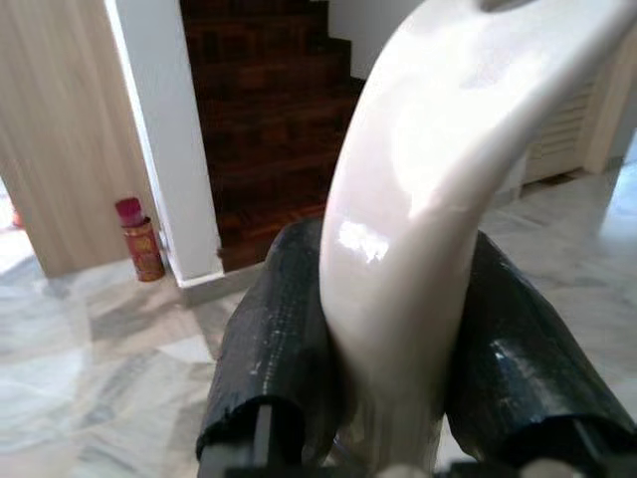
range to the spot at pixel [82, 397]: 102.9 centimetres
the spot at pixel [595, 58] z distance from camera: 7.1 centimetres
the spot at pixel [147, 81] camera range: 98.0 centimetres
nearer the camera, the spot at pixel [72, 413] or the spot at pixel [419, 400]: the spot at pixel [419, 400]
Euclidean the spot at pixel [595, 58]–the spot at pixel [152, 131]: 109.6 centimetres
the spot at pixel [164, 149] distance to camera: 106.6 centimetres
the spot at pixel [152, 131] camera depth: 103.4 centimetres
